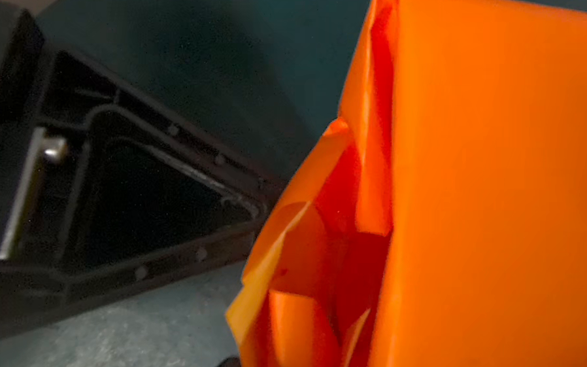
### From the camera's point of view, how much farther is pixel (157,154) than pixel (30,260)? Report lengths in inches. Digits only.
0.9

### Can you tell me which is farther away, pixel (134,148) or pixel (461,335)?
pixel (134,148)

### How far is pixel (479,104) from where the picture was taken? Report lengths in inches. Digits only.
4.1

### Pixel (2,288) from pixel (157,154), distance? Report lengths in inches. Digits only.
1.7

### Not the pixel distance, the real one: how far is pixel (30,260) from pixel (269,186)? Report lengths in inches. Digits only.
2.3

